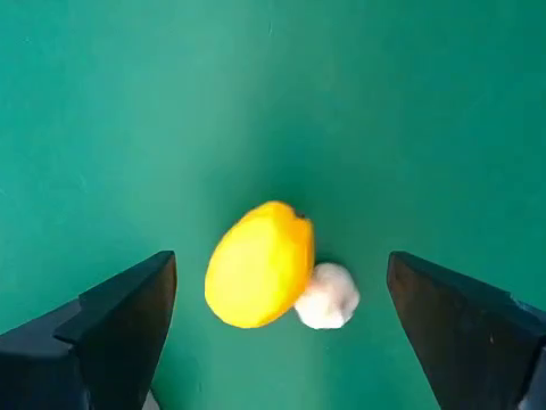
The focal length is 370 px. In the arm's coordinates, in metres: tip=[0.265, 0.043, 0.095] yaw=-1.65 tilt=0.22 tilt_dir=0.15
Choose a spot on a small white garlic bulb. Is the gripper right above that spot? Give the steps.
Small white garlic bulb: pixel (325, 297)
Spot straight below the gripper: (282, 229)
Offset right in the picture ≈ 0.023 m
Offset up in the picture ≈ -0.039 m
Picture right, in the arm's axes = (cos(yaw), sin(yaw)) = (cos(-1.65), sin(-1.65)) = (-0.079, -0.997)
Picture up, in the arm's axes = (-sin(yaw), cos(yaw)) = (0.997, -0.079)
Move = offset right × picture right + offset up × picture up = 0.023 × (-0.079, -0.997) + (-0.039) × (0.997, -0.079) = (-0.041, -0.020) m
Target = tip + move = (0.265, 0.043) + (-0.041, -0.020) = (0.224, 0.023) m
Length of the move = √((-0.041)² + (-0.020)²) = 0.046 m
Lined up (within 0.02 m)? 0.046 ≥ 0.02, so no
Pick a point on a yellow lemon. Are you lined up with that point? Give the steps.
Yellow lemon: pixel (259, 264)
Spot straight below the gripper: (282, 229)
Offset right in the picture ≈ -0.011 m
Offset up in the picture ≈ -0.016 m
Picture right, in the arm's axes = (cos(yaw), sin(yaw)) = (cos(-1.65), sin(-1.65)) = (-0.079, -0.997)
Picture up, in the arm's axes = (-sin(yaw), cos(yaw)) = (0.997, -0.079)
Move = offset right × picture right + offset up × picture up = -0.011 × (-0.079, -0.997) + (-0.016) × (0.997, -0.079) = (-0.015, 0.012) m
Target = tip + move = (0.265, 0.043) + (-0.015, 0.012) = (0.250, 0.055) m
Length of the move = √((-0.015)² + 0.012²) = 0.019 m
Lined up (within 0.02 m)? 0.019 < 0.02, so yes
